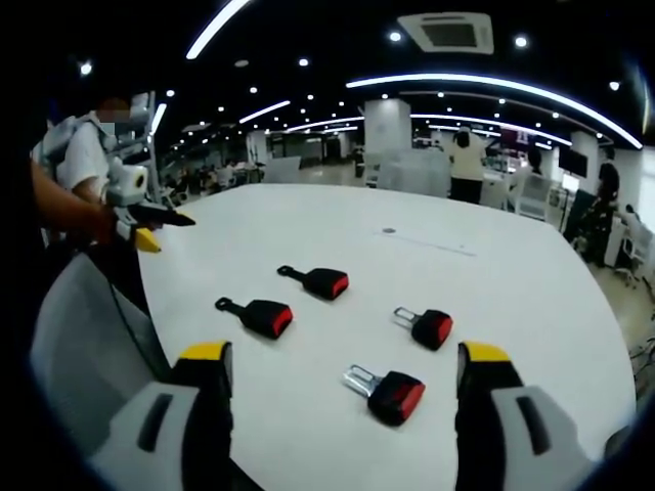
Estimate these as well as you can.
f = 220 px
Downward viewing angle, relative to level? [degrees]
about 25°
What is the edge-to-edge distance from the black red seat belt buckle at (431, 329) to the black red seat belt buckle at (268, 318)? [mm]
about 147 mm
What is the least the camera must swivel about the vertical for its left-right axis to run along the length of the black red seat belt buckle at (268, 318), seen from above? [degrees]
about 24°
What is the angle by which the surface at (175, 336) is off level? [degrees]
about 0°
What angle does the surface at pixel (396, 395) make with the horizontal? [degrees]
about 7°
